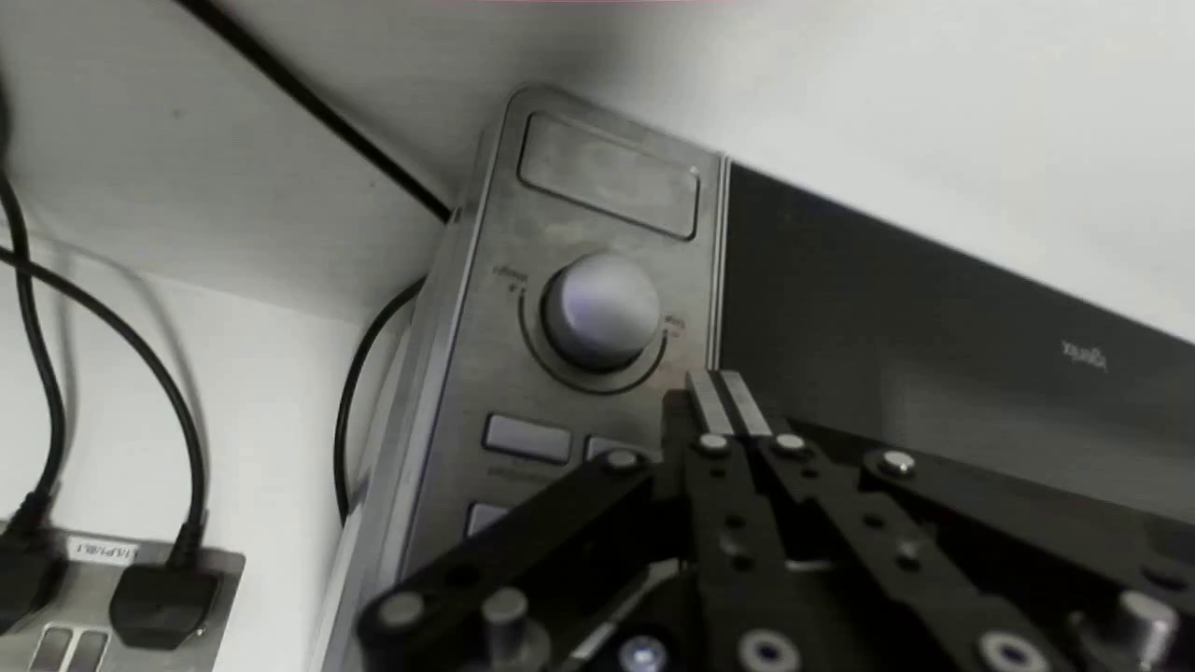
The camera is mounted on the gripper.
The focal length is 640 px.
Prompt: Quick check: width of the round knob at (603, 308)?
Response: 1.3 in

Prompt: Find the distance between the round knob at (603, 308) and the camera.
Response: 6.7 in

